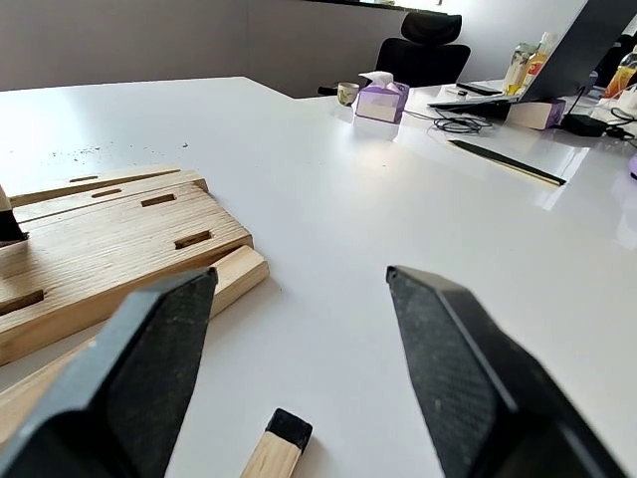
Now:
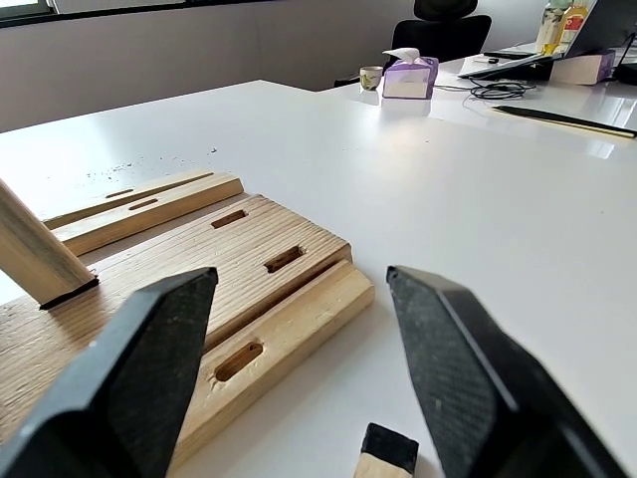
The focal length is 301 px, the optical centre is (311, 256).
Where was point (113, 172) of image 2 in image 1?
[80, 154]
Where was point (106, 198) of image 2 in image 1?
[69, 182]
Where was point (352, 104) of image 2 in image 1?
[326, 117]
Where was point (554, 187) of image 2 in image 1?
[480, 222]
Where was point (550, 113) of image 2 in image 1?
[496, 152]
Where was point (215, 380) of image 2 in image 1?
hidden
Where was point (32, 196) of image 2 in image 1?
out of view
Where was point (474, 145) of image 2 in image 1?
[424, 174]
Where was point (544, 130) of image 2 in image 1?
[487, 169]
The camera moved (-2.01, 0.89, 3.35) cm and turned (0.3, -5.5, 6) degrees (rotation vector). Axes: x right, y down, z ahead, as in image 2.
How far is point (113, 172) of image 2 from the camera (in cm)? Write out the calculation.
In image 1: (80, 154)
Lens distortion: small
Corrected for the turn = (80, 154) rotated by (-0.3, 5.5, -6) degrees = (115, 184)
Parallax in y = 184 - 172 = 12 px
Pixels from centre = 184 - 256 = -72 px
Depth = (focal length × move down - pixels from centre × move ahead) / parallax = (301 × 0.89 - (-72) × 3.35) / 12 = (267.89 - (-241.2)) / 12 = 509.09 / 12 = 42.4 cm
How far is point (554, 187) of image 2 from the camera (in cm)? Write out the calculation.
In image 1: (480, 222)
Lens distortion: small
Corrected for the turn = (480, 222) rotated by (-0.3, 5.5, -6) degrees = (515, 201)
Parallax in x = 515 - 554 = -39 px
Pixels from centre = 515 - 311 = 204 px
Depth = (focal length × move right - pixels from centre × move ahead) / parallax = (301 × (-2.01) - 204 × 3.35) / (-39) = (-605.01 - 683.4) / (-39) = -1288.41 / (-39) = 33.0 cm
